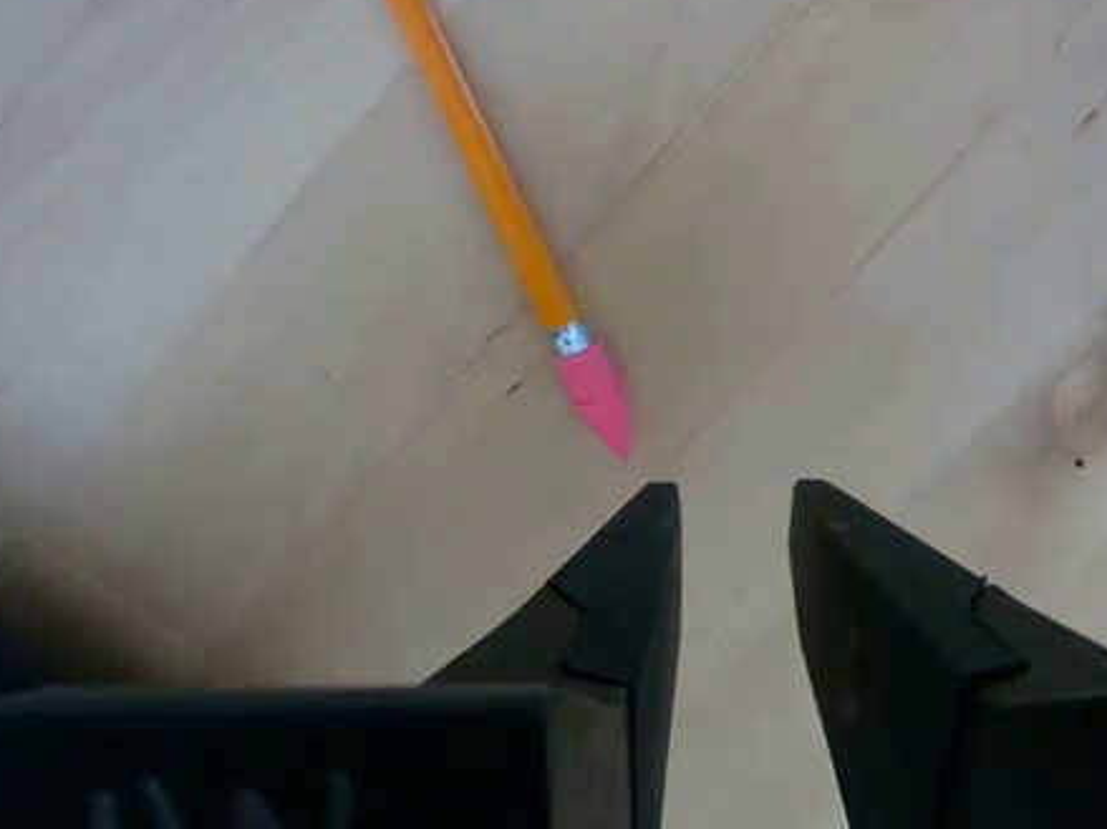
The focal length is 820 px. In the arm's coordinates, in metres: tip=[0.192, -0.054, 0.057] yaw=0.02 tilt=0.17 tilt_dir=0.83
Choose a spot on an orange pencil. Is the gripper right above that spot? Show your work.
Orange pencil: pixel (588, 374)
Going straight down, the gripper lands at: (666, 403)
Offset right in the image: about -0.017 m
Offset up in the image: about 0.008 m
Image right, in the arm's axes = (cos(yaw), sin(yaw)) = (cos(0.02), sin(0.02)) = (1.000, 0.020)
Image up, in the arm's axes = (-sin(yaw), cos(yaw)) = (-0.020, 1.000)
Move = offset right * image right + offset up * image up = -0.017 * (1.000, 0.020) + 0.008 * (-0.020, 1.000) = (-0.017, 0.008) m
Target = tip + move = (0.192, -0.054) + (-0.017, 0.008) = (0.175, -0.046) m
Distance to move = sqrt((-0.017)^2 + 0.008^2) = 0.019 m
Lined up (within 0.02 m)? 0.019 < 0.02, so yes
